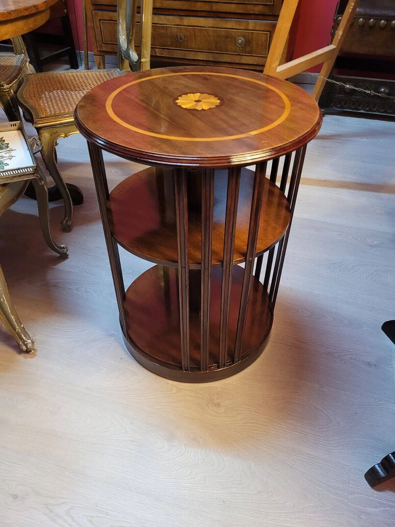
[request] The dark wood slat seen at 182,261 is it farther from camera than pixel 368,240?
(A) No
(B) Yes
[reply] A
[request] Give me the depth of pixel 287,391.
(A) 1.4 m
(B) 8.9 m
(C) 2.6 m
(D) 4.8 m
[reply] A
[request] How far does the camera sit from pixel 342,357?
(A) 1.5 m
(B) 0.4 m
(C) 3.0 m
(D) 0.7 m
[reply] A
